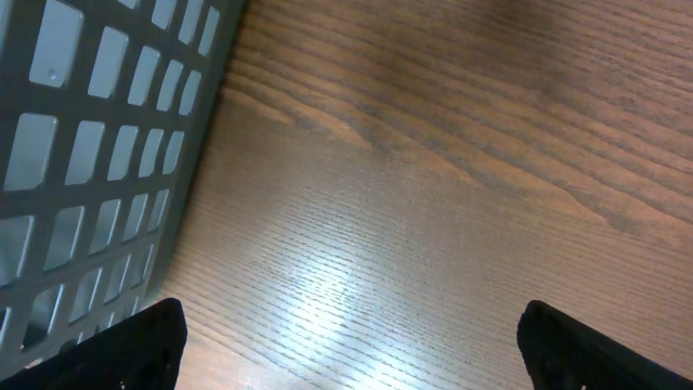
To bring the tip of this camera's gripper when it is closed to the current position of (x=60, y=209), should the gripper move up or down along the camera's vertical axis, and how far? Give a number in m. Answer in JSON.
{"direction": "up", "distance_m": 0.029}

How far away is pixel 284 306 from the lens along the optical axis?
0.264m

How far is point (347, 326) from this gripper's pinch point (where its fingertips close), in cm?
17.5

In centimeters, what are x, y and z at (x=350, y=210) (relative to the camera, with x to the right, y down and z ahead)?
(0.1, 1.0, 25.2)

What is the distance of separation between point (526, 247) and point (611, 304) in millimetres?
67

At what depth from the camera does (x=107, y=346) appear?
71 millimetres

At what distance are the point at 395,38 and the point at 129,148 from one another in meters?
0.176

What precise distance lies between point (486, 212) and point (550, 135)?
0.065 metres

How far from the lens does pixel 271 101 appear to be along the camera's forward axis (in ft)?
0.830

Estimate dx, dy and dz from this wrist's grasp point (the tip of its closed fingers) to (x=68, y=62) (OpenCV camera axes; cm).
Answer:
(-9.3, -7.8, 2.1)

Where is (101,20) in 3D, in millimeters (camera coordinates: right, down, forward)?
(-88, -62, 123)

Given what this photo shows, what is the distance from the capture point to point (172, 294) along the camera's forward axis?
0.275 m

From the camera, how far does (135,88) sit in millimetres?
154

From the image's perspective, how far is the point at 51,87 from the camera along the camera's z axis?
11.2cm

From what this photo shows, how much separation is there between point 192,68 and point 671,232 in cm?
31.4

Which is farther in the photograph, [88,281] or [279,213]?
[279,213]

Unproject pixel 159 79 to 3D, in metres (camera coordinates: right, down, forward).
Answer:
(-0.092, -0.056, 0.169)

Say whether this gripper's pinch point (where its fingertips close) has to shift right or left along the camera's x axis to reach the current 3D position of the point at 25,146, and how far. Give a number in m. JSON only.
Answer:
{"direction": "left", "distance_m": 0.103}

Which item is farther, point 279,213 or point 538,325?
point 279,213

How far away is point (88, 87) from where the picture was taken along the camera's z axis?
0.126 meters

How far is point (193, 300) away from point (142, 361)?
0.210 m

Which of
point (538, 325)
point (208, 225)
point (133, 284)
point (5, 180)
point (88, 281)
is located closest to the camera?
point (538, 325)

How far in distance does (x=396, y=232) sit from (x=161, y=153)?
15.6 cm

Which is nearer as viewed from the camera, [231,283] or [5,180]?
[5,180]

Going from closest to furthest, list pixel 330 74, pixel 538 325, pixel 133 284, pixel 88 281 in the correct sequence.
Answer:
pixel 538 325
pixel 88 281
pixel 133 284
pixel 330 74

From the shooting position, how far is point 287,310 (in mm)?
264

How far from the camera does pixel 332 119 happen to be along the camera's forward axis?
0.815 ft
